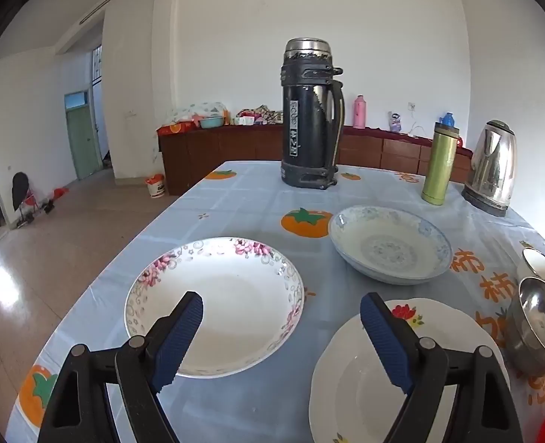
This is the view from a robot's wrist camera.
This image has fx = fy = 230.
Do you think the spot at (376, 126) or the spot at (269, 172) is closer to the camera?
spot at (269, 172)
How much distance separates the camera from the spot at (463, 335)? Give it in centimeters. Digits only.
13.3
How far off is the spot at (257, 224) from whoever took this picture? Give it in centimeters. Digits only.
35.7
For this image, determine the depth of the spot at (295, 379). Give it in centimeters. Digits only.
14.7
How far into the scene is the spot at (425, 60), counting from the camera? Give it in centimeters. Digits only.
159.7
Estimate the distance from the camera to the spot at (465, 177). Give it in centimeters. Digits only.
173.1
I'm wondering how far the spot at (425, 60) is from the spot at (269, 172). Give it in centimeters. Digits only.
252.7
